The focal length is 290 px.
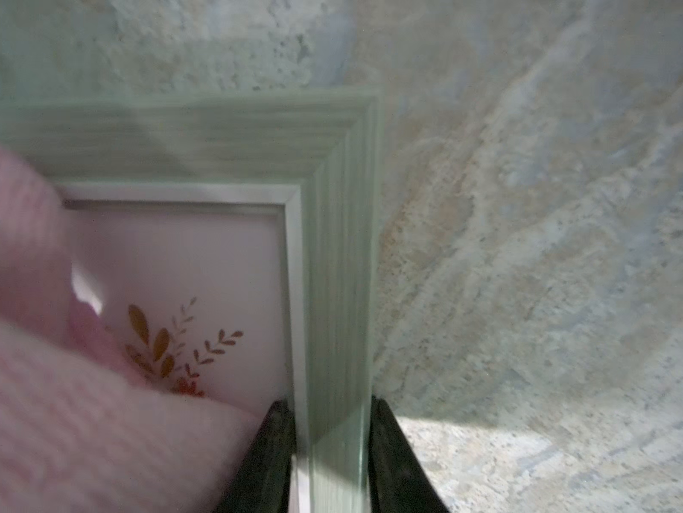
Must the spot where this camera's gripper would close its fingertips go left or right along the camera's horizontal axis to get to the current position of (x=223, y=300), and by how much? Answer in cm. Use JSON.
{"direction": "left", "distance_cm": 3.1}

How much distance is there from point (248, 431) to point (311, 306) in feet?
0.132

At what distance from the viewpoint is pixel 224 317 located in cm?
8.9

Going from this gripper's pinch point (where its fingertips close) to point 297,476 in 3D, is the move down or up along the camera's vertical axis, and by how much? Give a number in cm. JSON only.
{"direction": "down", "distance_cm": 2.1}

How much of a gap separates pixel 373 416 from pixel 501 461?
0.171 feet

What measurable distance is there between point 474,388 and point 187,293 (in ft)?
0.313

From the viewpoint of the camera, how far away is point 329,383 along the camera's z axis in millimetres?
90

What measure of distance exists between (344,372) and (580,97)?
0.291 ft

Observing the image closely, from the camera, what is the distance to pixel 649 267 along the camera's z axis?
81mm

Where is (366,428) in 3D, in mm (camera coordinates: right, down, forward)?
(8, 53, 96)

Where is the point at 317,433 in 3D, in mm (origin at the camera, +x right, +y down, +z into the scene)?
(-8, 54, 94)

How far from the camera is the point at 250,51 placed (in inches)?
2.70

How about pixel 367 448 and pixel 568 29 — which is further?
pixel 367 448

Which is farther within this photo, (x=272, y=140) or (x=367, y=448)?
(x=367, y=448)

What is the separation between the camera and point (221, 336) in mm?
91

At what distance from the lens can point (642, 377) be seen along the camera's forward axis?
0.091 m

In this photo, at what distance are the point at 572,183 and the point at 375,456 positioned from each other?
0.271ft

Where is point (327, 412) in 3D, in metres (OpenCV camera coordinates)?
(-0.005, 0.046, 0.092)

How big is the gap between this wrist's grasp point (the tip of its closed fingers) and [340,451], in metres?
0.012

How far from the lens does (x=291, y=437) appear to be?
8.8cm

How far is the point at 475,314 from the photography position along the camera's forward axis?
0.087m

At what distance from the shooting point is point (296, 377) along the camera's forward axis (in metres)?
0.089

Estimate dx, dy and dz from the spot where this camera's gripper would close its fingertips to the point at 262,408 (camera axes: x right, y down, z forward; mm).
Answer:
(-21, -2, 1)

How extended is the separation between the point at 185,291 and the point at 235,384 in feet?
0.112
